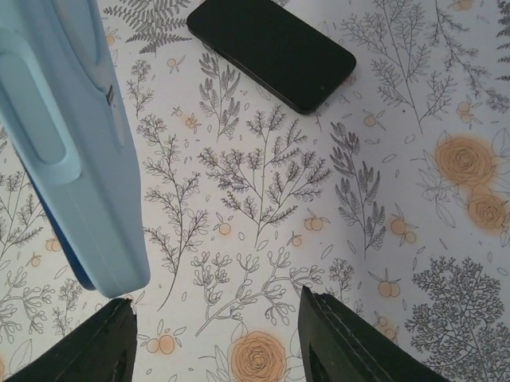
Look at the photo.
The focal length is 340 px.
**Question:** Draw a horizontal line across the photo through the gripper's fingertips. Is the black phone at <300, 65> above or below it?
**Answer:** above

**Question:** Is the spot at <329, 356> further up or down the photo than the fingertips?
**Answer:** down

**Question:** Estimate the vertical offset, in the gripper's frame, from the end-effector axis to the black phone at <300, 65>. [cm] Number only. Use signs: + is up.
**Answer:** 4.6

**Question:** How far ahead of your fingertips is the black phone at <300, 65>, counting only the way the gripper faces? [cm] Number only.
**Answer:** 23.8

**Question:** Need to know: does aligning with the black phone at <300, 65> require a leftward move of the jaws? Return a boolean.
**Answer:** false

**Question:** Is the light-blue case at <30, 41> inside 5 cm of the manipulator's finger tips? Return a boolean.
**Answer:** false

